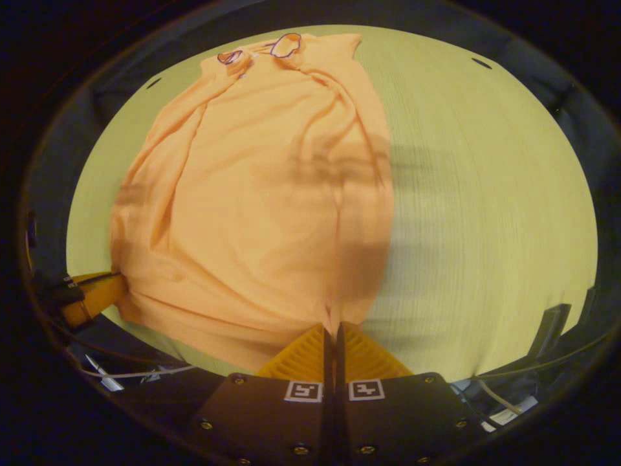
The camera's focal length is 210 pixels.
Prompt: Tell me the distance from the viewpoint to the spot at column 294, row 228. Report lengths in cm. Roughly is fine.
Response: ~14 cm

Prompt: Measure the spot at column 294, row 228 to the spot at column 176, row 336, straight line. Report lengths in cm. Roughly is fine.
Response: ~19 cm

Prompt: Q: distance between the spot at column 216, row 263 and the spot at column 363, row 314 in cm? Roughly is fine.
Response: ~12 cm

